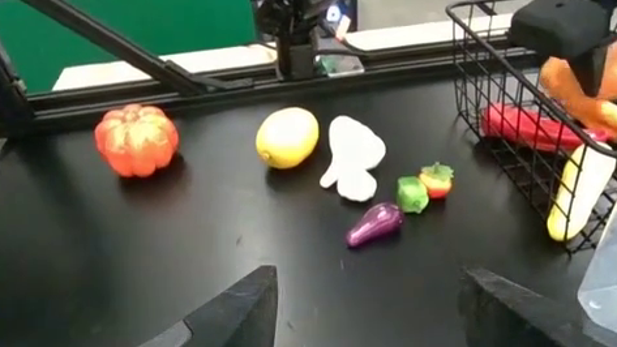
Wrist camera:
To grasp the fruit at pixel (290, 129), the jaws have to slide left.
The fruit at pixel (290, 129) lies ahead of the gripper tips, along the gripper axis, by 33.6 cm.
